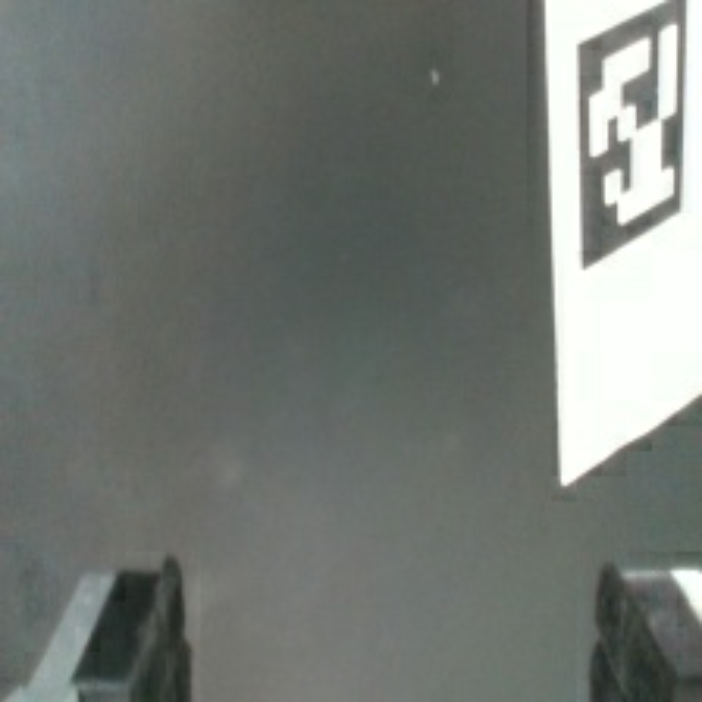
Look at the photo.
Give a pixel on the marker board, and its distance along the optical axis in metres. x=628, y=220, 0.19 m
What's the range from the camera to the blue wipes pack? not in view
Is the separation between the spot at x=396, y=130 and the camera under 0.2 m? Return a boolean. true
